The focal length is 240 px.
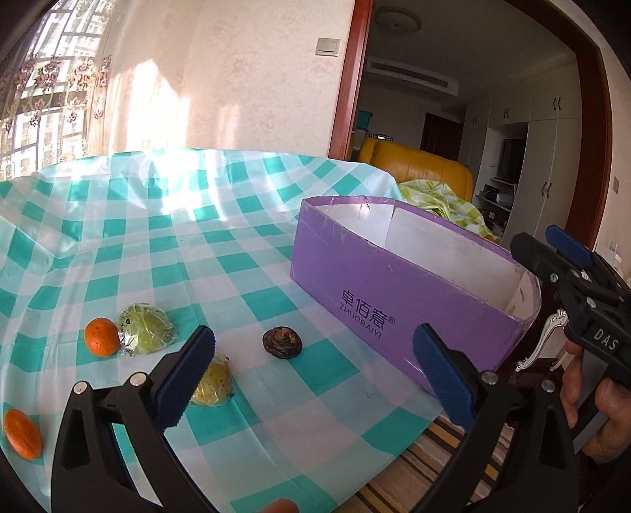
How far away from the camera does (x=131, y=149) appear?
2.527 feet

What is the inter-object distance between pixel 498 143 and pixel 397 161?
2.29 m

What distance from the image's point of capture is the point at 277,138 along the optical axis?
2.912 ft

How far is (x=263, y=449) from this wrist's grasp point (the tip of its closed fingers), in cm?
11.6

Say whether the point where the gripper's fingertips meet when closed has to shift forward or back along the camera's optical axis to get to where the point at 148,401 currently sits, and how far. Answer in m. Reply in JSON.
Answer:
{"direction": "back", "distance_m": 0.076}

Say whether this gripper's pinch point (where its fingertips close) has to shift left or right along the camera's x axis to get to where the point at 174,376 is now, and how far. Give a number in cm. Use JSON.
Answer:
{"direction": "left", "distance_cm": 4.8}

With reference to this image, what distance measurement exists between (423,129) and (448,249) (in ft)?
15.92

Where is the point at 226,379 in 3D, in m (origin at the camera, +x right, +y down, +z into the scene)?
(-0.074, 0.100, 0.177)

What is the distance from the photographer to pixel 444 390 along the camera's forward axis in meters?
0.07

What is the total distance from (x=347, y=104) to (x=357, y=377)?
34.91 inches

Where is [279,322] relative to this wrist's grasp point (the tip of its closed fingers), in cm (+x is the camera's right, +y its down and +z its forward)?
(-4.1, 3.9, 14.7)

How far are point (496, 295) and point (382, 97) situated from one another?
4.94m

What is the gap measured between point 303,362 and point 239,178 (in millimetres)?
538

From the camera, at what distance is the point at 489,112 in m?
2.15

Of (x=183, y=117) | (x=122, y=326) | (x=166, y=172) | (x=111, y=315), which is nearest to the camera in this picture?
(x=122, y=326)

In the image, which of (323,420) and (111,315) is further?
(111,315)

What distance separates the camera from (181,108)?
2.905 feet

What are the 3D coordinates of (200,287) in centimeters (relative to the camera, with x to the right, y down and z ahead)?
(-15.6, 3.8, 30.7)

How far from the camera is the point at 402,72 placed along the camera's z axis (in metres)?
3.07

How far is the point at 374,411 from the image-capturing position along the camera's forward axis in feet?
0.61

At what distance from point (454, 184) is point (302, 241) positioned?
1461 mm

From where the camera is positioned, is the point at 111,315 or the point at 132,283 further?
the point at 132,283

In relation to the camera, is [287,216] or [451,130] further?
[451,130]

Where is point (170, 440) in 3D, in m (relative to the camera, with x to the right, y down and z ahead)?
(-0.112, 0.141, 0.124)

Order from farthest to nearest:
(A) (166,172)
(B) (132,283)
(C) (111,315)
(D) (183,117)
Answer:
(D) (183,117) > (A) (166,172) > (B) (132,283) > (C) (111,315)

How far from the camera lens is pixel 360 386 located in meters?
0.21

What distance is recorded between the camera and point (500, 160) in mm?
2324
